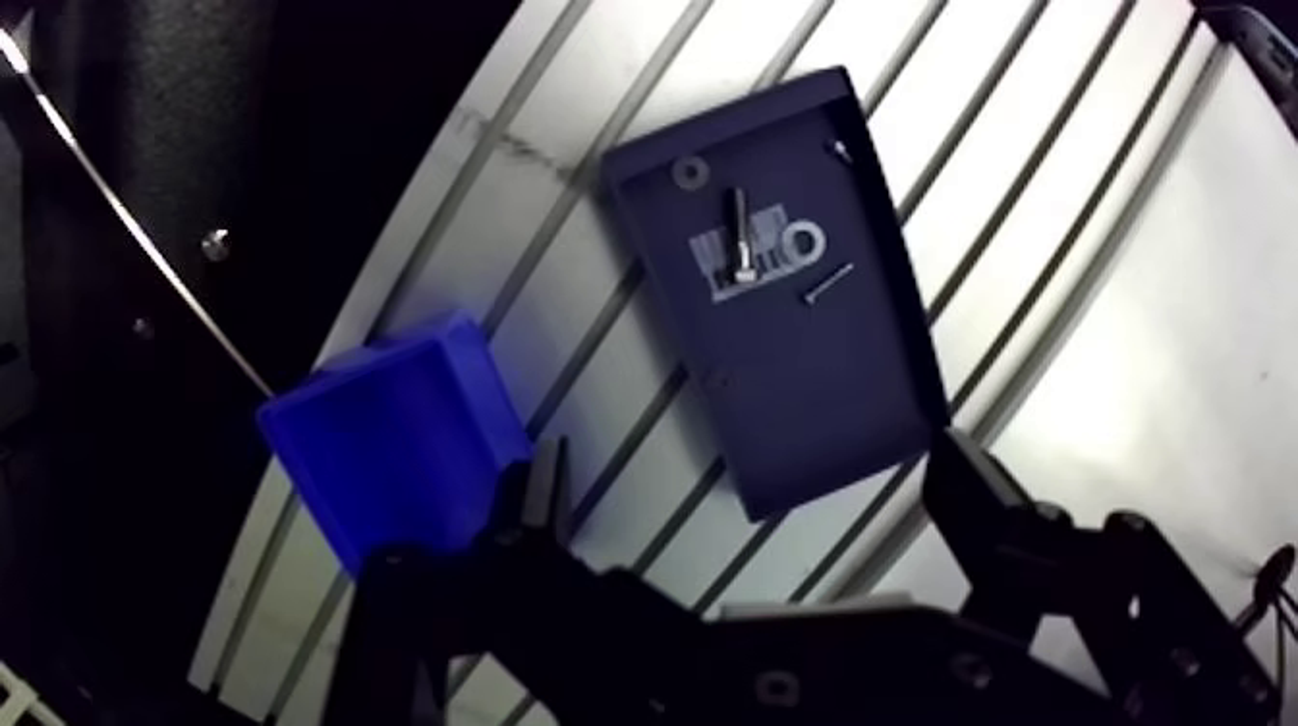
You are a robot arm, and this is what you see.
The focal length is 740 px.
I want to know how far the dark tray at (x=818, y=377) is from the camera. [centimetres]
39.2 cm
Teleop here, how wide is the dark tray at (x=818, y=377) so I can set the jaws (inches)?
4.9 in
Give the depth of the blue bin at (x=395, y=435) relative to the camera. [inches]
15.8 in
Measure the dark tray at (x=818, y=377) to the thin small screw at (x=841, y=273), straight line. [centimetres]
5.9 cm
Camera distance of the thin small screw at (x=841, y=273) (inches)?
14.6 in
